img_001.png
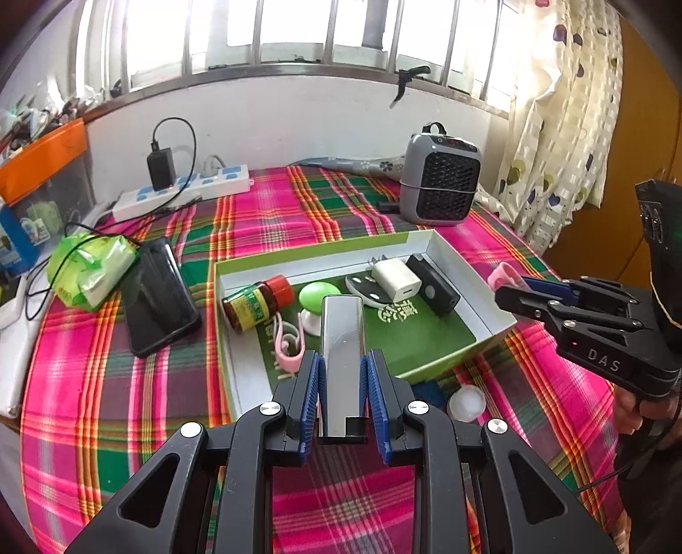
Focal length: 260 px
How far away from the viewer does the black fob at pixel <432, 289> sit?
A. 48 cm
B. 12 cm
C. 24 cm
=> C
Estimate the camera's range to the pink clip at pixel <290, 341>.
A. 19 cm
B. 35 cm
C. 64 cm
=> A
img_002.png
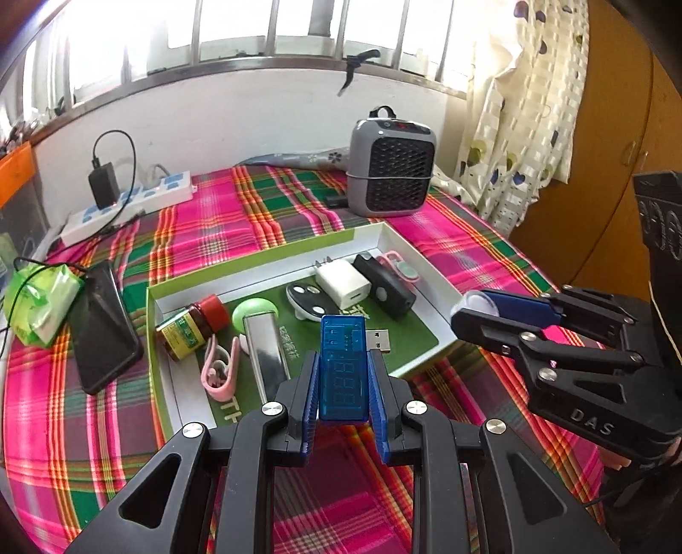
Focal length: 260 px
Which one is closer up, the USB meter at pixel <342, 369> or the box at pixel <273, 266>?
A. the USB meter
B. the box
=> A
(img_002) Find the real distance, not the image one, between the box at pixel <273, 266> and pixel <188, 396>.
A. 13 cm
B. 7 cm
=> A
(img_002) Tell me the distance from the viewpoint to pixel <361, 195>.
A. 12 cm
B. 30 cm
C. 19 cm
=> B
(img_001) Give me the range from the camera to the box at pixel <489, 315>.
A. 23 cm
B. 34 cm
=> A
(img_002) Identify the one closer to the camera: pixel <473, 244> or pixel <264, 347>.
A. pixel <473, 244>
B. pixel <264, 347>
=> B
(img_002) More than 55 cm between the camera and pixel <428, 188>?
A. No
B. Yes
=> A
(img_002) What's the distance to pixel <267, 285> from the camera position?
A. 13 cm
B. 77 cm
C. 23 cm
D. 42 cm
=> C
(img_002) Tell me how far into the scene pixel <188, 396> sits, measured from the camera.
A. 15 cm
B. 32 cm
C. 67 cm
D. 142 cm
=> A
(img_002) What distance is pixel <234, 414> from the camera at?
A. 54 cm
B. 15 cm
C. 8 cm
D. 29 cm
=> B
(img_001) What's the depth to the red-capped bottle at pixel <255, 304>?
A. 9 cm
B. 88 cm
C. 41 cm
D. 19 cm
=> D
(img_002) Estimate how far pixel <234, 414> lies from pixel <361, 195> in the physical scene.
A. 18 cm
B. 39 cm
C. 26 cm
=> C
